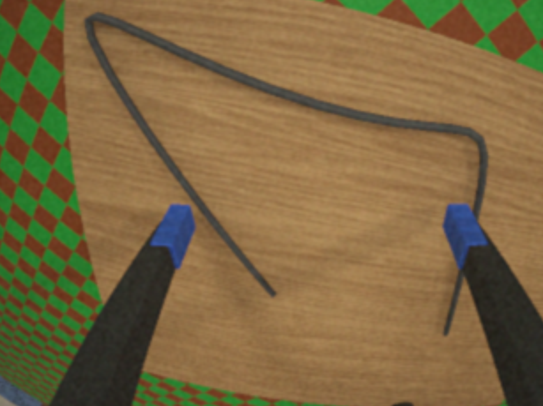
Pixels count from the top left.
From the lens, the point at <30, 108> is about 141 mm away.
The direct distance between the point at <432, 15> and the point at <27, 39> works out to 154 mm.
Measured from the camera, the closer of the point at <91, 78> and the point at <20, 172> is the point at <91, 78>.
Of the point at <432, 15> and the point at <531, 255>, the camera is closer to the point at <432, 15>.
